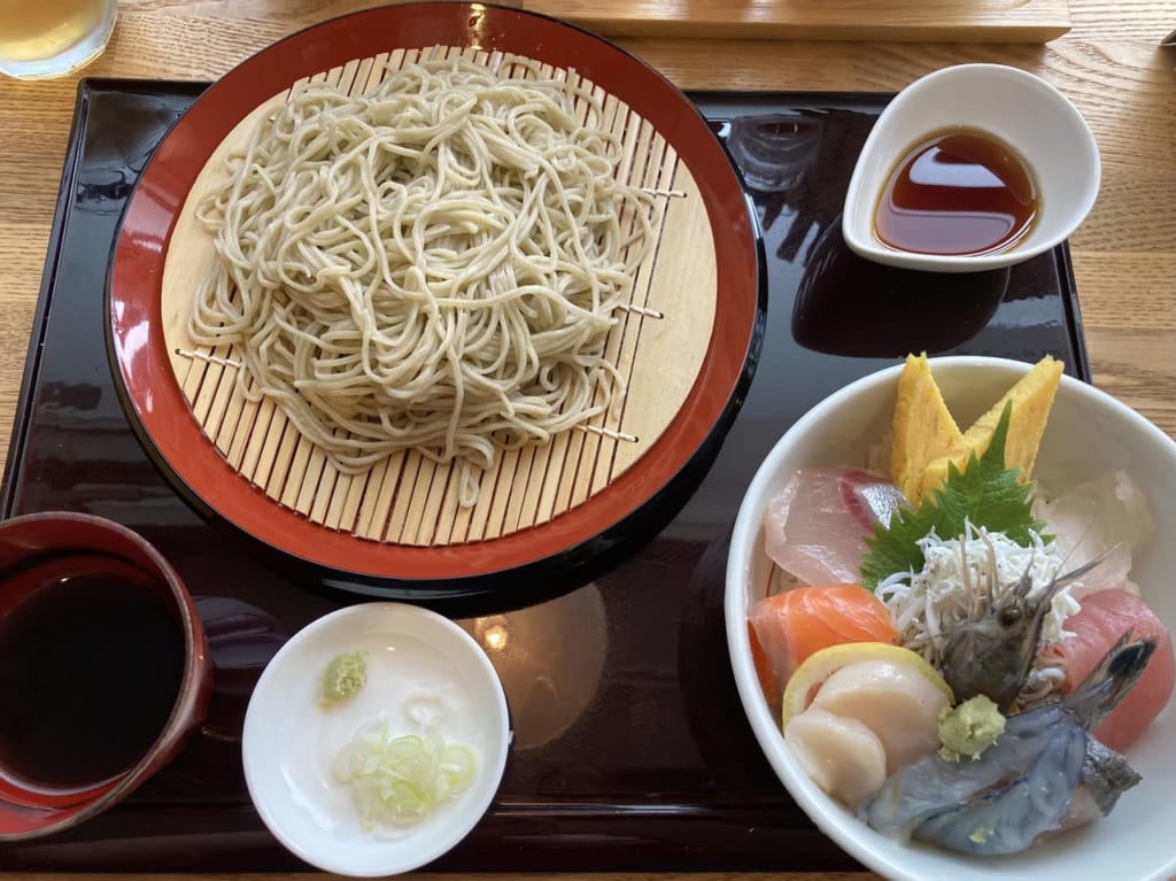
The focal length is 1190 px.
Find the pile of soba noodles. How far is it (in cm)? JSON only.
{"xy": [425, 264], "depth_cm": 47.2}
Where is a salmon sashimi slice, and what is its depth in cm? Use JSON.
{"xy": [813, 627], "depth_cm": 36.8}
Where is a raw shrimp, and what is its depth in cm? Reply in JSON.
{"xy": [1014, 773], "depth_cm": 34.7}
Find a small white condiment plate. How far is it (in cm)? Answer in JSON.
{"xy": [386, 694], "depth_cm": 41.3}
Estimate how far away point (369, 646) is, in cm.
41.9
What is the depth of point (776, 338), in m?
0.497
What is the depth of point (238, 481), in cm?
44.7
